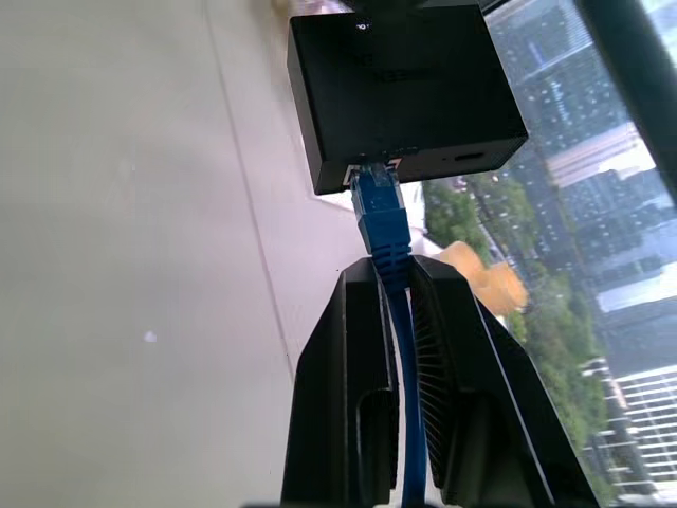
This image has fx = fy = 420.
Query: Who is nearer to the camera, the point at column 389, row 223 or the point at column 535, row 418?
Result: the point at column 535, row 418
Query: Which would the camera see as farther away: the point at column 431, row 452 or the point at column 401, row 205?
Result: the point at column 401, row 205
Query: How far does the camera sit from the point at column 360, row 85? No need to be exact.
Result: 4 inches
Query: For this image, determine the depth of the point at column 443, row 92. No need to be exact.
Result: 4 inches
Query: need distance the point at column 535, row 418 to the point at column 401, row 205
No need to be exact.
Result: 2 inches
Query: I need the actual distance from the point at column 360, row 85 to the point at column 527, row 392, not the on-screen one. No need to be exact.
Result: 3 inches
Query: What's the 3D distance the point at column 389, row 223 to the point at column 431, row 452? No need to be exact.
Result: 2 inches
